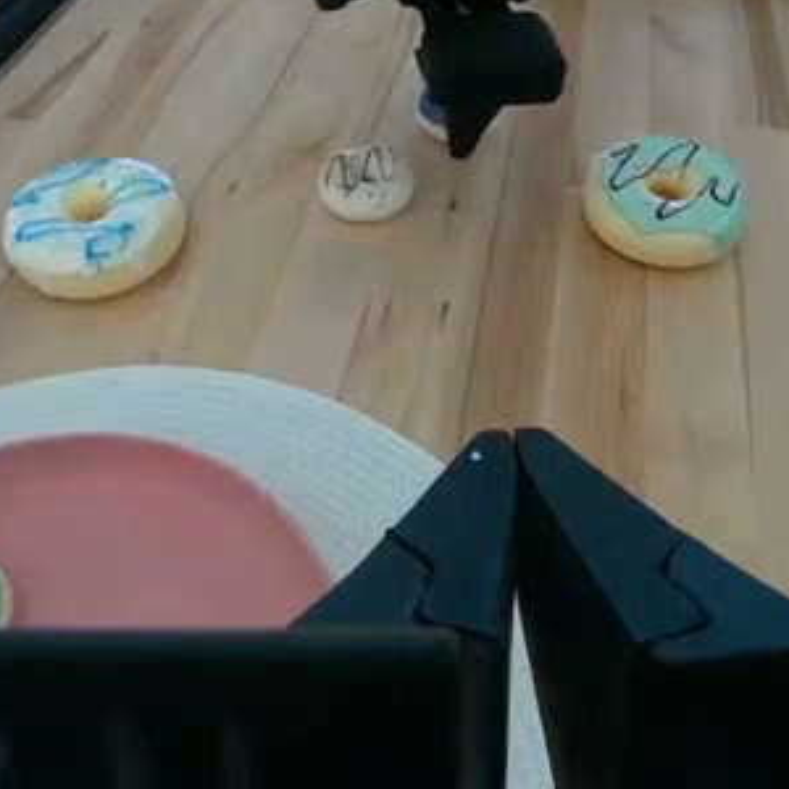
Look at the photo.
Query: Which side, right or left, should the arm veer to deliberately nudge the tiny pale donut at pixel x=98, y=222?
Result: left
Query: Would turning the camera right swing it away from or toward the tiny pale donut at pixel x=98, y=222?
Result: away from
